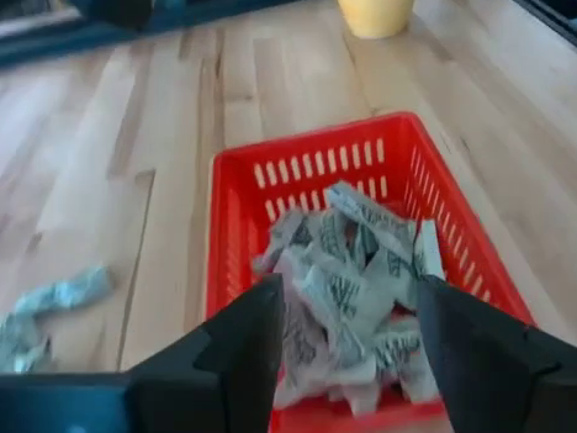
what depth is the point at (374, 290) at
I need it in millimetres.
That's 190 millimetres.

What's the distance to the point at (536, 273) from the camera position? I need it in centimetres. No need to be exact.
It's 20 centimetres away.

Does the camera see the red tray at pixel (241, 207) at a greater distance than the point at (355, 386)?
yes

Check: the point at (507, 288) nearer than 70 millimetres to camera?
no

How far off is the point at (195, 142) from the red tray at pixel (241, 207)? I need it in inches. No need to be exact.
About 5 inches, straight-line.

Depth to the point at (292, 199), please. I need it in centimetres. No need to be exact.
Around 24 centimetres.

